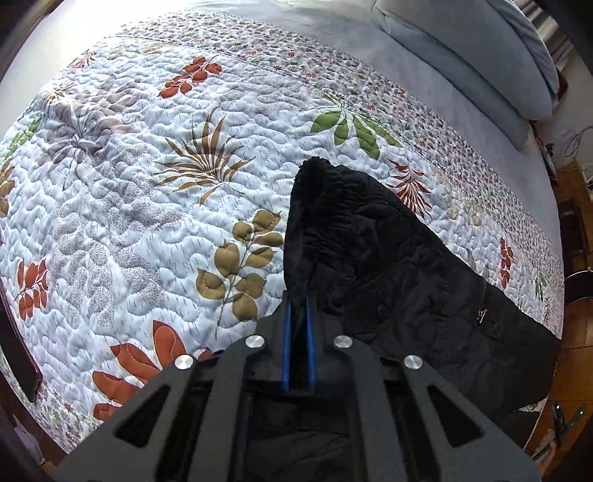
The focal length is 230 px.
The point at (311, 220) further away than the point at (276, 389)? Write 1 for yes and 0 for no.
Answer:
1
Next, the distance between the point at (205, 96) and the point at (372, 160). (Unit: m)
Answer:
0.208 m
Of the point at (355, 66) and the point at (205, 96), which lies nearer to the camera?
Answer:
the point at (205, 96)
Between the point at (453, 326) and the point at (430, 225), what's closest to the camera?
Answer:
the point at (453, 326)
